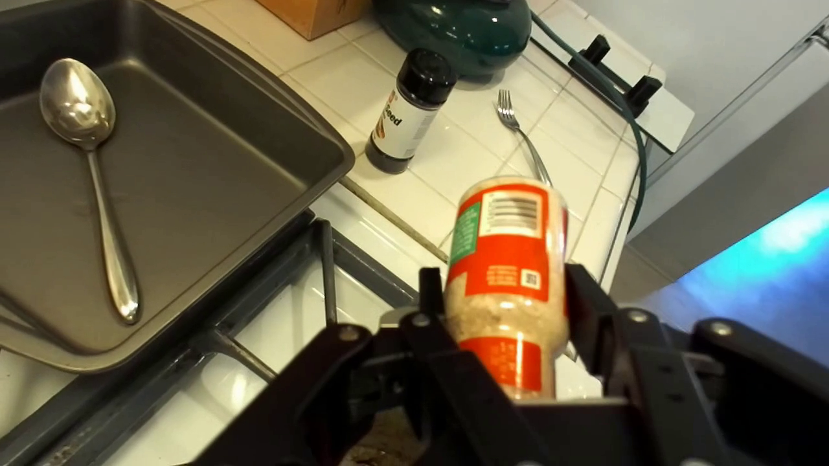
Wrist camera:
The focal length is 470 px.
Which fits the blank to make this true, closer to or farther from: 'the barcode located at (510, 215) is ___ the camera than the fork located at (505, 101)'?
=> closer to
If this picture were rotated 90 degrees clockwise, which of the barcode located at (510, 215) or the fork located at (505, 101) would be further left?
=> the barcode
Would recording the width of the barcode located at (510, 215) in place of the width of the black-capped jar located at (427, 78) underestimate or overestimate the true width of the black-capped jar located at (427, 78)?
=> underestimate
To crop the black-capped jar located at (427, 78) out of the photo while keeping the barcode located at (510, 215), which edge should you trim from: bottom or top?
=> top
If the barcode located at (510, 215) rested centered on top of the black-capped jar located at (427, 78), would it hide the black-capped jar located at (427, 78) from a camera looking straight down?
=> no
